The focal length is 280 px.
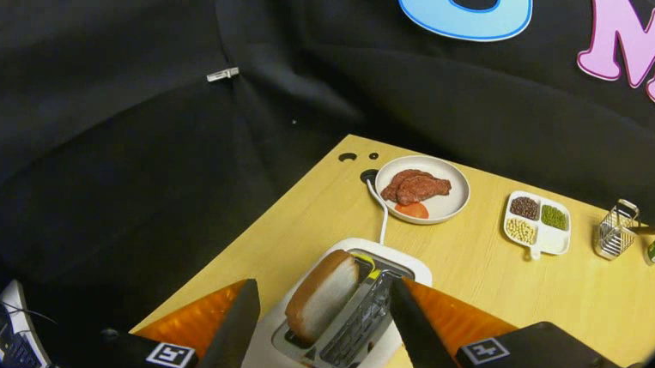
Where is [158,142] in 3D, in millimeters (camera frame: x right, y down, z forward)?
(-458, -125, 658)

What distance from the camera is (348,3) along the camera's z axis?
20.33 inches

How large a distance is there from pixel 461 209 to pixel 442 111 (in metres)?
0.277

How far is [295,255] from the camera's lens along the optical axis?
1.575 ft

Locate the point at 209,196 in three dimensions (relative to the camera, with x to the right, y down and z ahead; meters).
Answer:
(-0.376, 0.049, 0.846)

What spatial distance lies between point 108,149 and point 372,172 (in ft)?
2.181

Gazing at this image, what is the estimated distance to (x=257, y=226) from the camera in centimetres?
54.8

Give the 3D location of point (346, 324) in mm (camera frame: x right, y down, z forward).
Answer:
(16, 141, 217)

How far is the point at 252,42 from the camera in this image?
2.300ft

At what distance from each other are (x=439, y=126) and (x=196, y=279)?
651 millimetres

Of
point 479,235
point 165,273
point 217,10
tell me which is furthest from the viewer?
point 165,273

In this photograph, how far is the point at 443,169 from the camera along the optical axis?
1.979 feet

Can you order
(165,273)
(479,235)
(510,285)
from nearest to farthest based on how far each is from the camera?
(510,285) < (479,235) < (165,273)

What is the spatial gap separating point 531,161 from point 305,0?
28.24 inches

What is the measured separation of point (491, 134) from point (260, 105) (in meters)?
0.678

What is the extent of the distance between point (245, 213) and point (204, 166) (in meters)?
0.269

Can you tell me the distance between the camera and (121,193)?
60.8 centimetres

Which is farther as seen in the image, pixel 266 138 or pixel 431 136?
pixel 266 138

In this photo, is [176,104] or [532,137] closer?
[532,137]

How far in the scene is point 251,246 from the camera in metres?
0.504

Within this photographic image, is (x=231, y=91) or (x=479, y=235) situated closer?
(x=479, y=235)

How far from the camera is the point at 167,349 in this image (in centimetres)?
6.4

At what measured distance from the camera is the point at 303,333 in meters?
0.202
